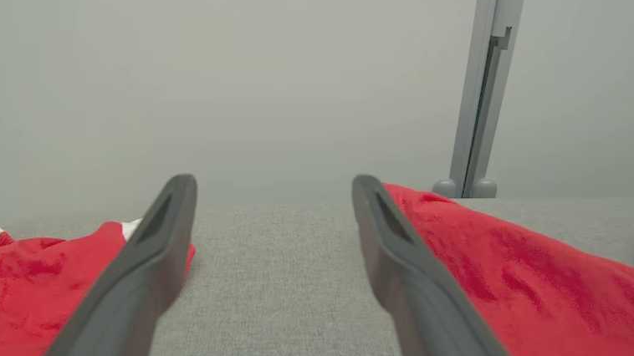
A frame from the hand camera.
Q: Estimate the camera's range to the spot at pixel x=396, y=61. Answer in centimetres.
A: 64.7 centimetres
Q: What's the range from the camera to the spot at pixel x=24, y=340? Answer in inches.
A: 9.6 inches
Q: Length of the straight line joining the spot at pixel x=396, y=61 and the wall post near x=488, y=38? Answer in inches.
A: 5.6 inches
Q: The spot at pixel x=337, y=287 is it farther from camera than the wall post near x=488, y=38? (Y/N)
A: N
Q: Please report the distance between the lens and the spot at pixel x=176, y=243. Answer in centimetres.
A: 8.2 centimetres
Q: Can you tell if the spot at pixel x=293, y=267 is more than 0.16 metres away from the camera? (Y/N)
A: Y
